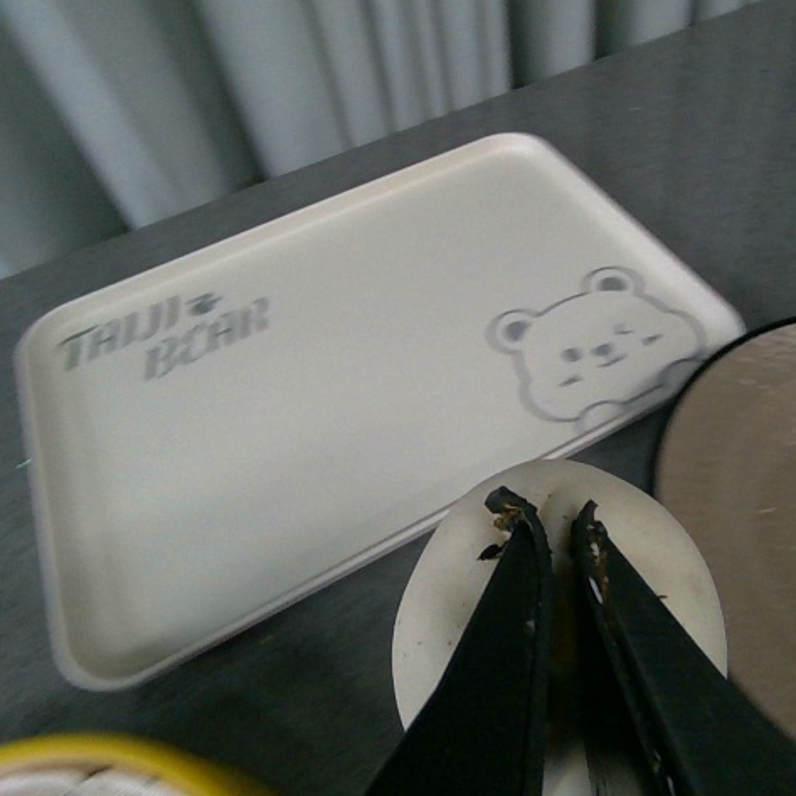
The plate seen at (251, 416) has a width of 0.39 m.
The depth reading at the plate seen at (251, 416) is 0.39 m.
